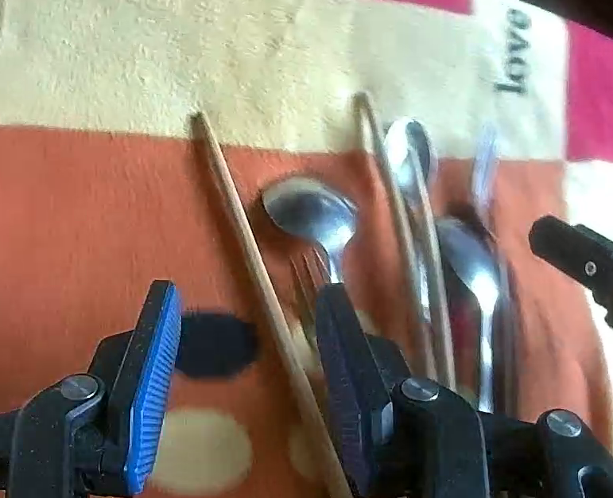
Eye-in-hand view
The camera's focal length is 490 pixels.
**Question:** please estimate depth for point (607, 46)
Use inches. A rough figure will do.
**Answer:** 11 inches

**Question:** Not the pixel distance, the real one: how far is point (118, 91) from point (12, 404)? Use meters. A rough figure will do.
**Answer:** 0.14 meters

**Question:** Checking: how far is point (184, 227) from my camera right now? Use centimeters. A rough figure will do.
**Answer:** 19 centimeters

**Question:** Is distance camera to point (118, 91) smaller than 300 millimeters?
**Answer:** yep

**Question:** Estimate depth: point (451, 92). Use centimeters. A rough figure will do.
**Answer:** 25 centimeters

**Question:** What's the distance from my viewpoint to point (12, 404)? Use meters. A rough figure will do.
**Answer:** 0.15 meters

